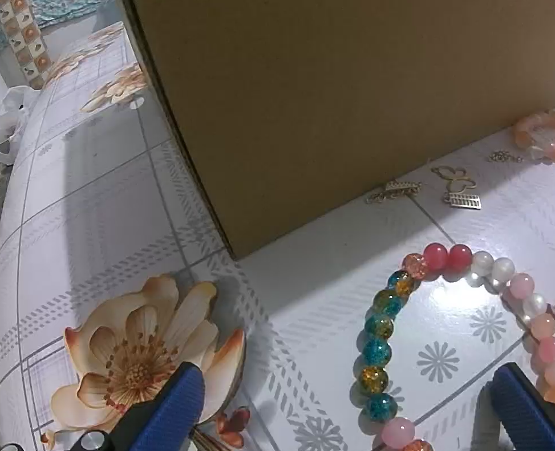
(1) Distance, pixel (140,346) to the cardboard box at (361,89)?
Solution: 12.4 cm
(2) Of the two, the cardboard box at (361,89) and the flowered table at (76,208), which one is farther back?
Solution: the flowered table
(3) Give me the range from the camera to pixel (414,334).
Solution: 11.3 cm
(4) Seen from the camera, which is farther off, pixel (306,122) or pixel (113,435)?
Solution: pixel (306,122)
